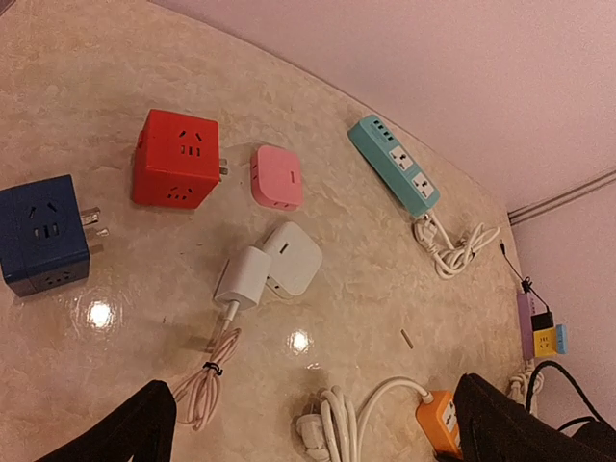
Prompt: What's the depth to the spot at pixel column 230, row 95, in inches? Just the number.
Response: 14.4

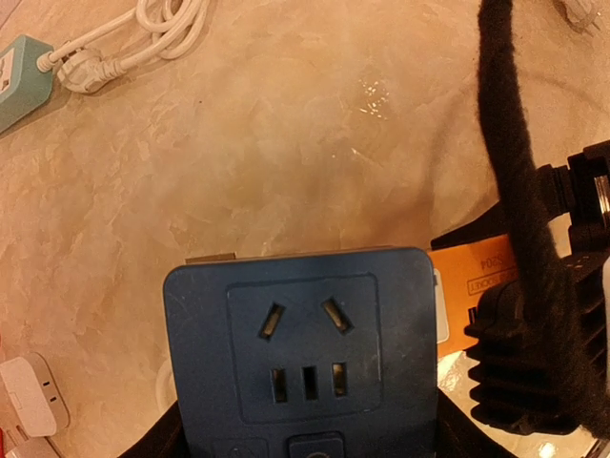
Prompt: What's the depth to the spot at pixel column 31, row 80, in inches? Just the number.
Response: 6.4

